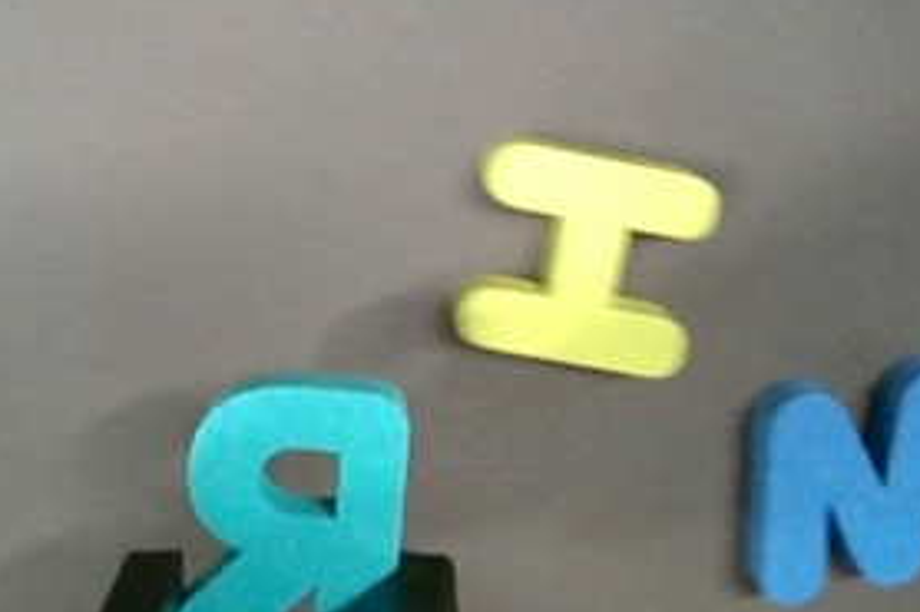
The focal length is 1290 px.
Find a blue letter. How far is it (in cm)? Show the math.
Location: (292, 540)
Opposite edges: (199, 513), (400, 528)
Span in the image = √((400 − 199)² + (528 − 513)²) = 202 px
True span ≈ 2.3 cm
Depth = focal length × true span / span in the image = 1290 × 2.3 / 202 = 14.7 cm
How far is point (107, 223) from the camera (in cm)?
18.4
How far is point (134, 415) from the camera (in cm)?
18.7
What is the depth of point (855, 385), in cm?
19.0
